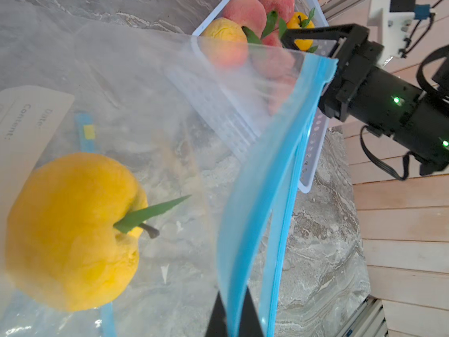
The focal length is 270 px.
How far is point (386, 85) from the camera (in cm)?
27.6
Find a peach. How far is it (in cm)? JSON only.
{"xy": [244, 9], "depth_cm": 37.4}
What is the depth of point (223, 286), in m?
0.08
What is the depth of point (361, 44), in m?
0.27
